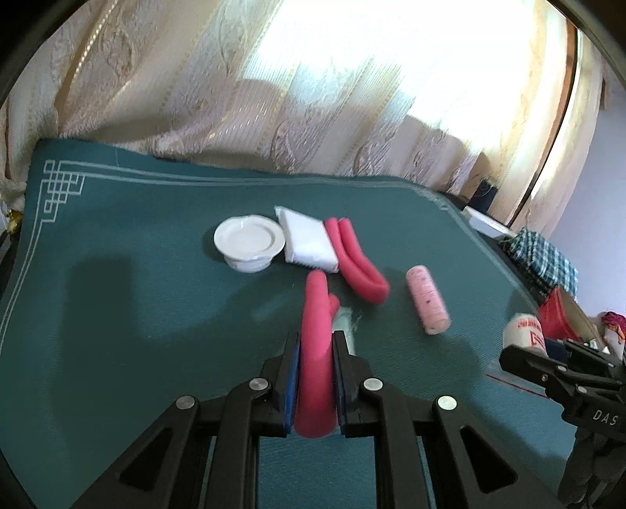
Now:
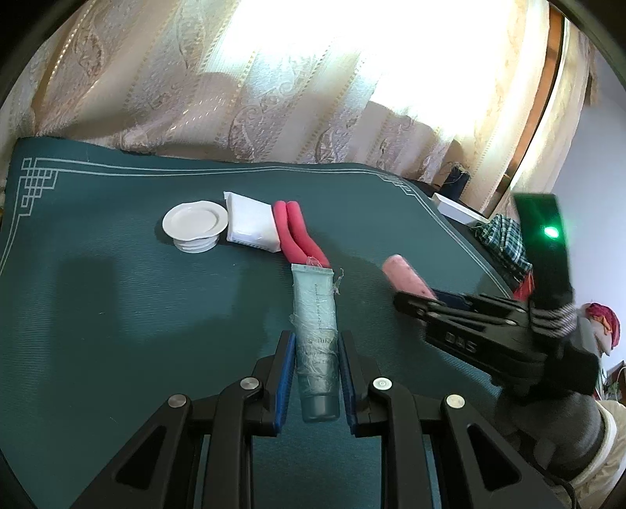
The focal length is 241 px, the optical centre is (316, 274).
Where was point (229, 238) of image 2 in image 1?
[288, 258]
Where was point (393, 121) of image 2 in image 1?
[427, 135]
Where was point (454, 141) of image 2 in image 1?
[481, 153]
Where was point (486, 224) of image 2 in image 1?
[514, 238]
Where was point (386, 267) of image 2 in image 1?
moved
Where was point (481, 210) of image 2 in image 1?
[506, 222]
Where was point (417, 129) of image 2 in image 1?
[448, 142]
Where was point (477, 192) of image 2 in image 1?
[503, 204]
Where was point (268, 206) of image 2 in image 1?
[320, 224]
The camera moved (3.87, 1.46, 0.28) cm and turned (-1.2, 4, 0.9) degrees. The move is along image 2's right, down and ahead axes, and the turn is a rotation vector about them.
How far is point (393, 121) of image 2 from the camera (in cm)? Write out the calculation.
In image 1: (427, 135)
Lens distortion: too large to triangulate
Depth ~ 42.2 cm
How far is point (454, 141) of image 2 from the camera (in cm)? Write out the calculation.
In image 1: (481, 153)
Lens distortion: too large to triangulate
Depth ~ 54.5 cm
